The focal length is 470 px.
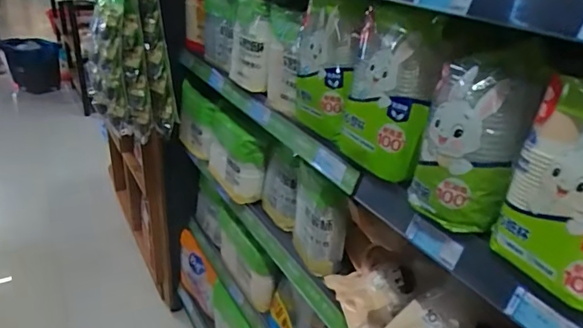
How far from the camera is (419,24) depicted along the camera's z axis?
0.600 meters

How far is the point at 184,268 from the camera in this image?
1.649m

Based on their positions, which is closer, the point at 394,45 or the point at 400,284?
the point at 394,45

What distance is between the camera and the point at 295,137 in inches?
35.56

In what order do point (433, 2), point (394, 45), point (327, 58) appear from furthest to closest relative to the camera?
point (327, 58)
point (394, 45)
point (433, 2)

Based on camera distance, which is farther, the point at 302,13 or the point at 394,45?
the point at 302,13

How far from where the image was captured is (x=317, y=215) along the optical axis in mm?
901

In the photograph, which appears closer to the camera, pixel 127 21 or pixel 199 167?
pixel 127 21

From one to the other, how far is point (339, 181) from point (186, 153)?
740 mm

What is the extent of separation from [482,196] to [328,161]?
0.309m

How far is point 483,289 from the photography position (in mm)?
562

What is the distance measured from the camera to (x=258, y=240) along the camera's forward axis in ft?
3.873

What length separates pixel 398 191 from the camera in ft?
2.272

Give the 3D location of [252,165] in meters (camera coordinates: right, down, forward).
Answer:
(-0.092, 0.004, 1.111)

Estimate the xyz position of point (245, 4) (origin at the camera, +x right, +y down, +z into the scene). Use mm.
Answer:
(-92, -322, 957)

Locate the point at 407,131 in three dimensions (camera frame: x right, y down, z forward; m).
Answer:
(0.158, -0.044, 0.644)

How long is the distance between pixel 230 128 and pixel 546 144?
830 mm

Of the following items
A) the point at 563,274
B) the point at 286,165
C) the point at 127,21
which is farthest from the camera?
the point at 127,21

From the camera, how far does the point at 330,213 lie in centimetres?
89.5

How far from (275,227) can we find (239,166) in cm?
17.1

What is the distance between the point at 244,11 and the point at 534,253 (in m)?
0.716

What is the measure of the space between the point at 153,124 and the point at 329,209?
664 millimetres

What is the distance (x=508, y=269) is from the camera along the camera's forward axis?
0.544 meters
